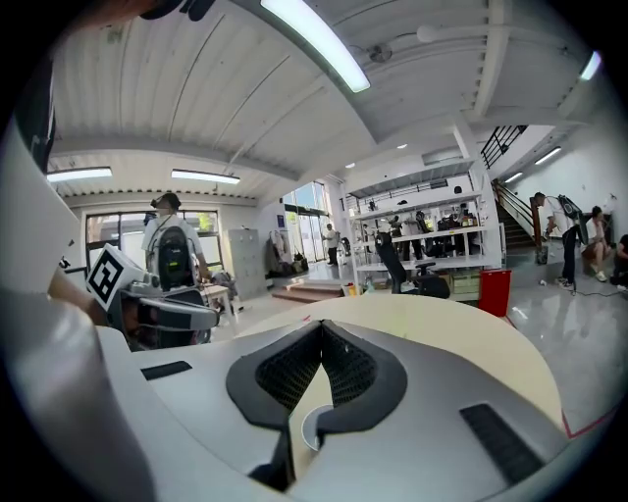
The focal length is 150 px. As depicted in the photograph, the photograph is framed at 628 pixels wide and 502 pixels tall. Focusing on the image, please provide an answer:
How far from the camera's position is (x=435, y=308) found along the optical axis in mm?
506

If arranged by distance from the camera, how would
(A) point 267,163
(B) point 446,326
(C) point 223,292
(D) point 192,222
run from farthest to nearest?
(D) point 192,222 → (A) point 267,163 → (C) point 223,292 → (B) point 446,326

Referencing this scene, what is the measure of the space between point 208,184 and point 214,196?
606mm

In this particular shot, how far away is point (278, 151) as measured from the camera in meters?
2.328

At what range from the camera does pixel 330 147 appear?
244.2 centimetres

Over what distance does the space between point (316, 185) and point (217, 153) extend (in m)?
3.984

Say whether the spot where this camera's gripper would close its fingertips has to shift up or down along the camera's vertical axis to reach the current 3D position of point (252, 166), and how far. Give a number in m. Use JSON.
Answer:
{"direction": "up", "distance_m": 1.608}

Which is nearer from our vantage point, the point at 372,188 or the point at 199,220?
the point at 372,188

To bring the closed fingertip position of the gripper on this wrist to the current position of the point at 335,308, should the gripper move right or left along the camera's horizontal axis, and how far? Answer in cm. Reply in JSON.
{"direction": "right", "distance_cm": 8.2}

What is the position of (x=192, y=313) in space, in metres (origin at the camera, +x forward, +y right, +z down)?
(0.137, -0.154, 0.076)

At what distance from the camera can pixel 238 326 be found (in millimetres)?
2203

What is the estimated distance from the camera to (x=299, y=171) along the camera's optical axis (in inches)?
125.06

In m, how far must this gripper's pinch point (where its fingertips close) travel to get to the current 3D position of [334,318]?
0.579

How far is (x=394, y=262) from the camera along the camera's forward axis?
154.2 centimetres

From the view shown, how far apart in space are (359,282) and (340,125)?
99.95 inches

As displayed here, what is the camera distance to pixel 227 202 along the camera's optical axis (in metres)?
3.703

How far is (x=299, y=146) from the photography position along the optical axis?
2.301 meters

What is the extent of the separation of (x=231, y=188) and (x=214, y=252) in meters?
1.833

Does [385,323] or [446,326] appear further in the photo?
[385,323]

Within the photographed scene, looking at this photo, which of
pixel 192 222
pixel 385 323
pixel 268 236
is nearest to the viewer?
pixel 385 323

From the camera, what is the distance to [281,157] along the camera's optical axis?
253.1 centimetres

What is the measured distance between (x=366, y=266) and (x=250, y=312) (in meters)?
2.450

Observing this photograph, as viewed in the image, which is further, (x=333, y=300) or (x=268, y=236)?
(x=268, y=236)

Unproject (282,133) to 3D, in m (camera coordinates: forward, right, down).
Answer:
(1.906, -0.594, -1.805)

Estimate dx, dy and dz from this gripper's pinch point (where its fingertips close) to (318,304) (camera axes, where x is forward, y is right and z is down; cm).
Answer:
(70.8, -0.5, 25.7)

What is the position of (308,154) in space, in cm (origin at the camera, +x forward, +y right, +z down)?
(259.4, -23.3, -187.6)

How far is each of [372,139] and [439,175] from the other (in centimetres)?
119.8
